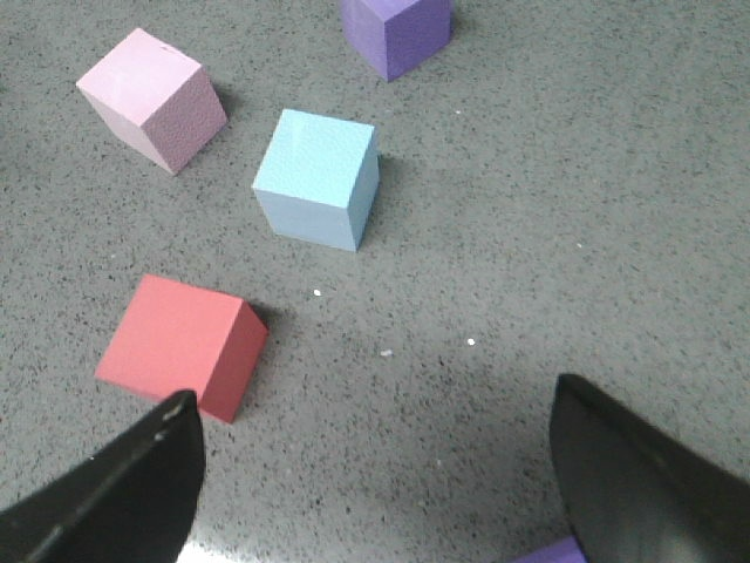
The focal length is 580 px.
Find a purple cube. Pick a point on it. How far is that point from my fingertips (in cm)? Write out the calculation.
Where the fingertips would meet: at (386, 426), depth ≈ 11.7 cm
Purple cube: at (394, 34), depth ≈ 40.5 cm
Ahead = object depth - fingertip depth = 40.5 - 11.7 = 28.8 cm
Right of the fingertips ≈ 1.3 cm
Down from the fingertips ≈ -19.5 cm
Straight-line distance = sqrt(ahead^2 + right^2 + down^2) = sqrt(28.8^2 + 1.3^2 + (-19.5)^2) = 34.8 cm
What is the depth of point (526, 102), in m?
0.430
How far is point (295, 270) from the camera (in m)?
0.386
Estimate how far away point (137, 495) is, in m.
0.087
